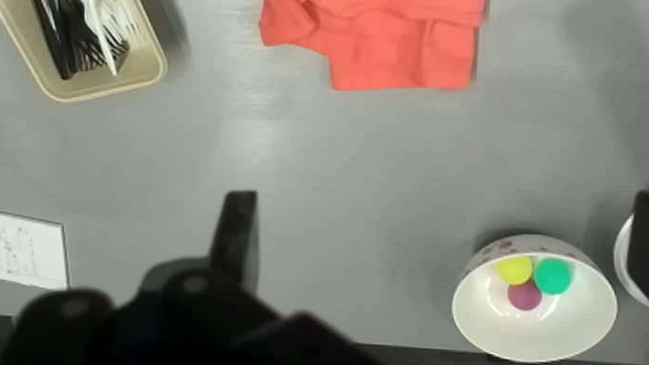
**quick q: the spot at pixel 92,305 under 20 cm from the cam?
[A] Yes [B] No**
[A] Yes

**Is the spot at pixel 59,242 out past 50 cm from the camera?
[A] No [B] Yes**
[B] Yes

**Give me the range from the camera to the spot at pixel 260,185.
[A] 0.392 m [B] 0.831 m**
[B] 0.831 m

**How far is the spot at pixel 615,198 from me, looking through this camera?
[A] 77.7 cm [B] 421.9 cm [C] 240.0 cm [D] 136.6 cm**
[A] 77.7 cm

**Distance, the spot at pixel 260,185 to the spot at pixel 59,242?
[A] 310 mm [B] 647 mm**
[A] 310 mm

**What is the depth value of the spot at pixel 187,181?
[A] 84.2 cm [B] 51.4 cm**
[A] 84.2 cm

